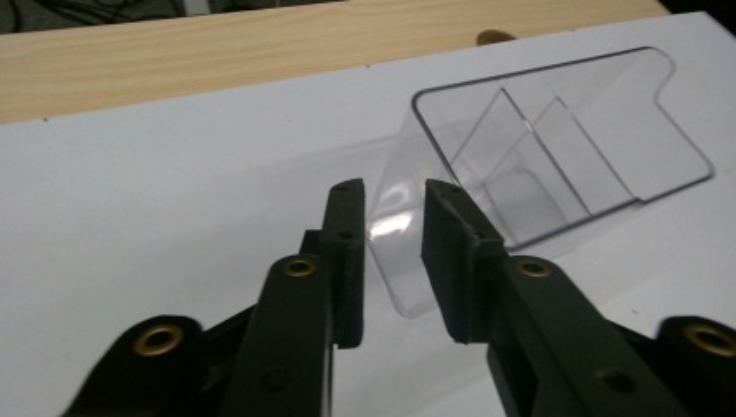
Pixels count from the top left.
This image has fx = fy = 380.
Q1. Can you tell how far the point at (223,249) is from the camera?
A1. 0.195 m

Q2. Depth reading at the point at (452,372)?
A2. 0.187 m

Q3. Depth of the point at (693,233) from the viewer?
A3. 0.258 m

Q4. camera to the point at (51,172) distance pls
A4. 0.197 m

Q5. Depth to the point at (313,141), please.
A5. 0.235 m

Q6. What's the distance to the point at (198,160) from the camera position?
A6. 0.215 m

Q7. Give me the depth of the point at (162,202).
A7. 0.201 m

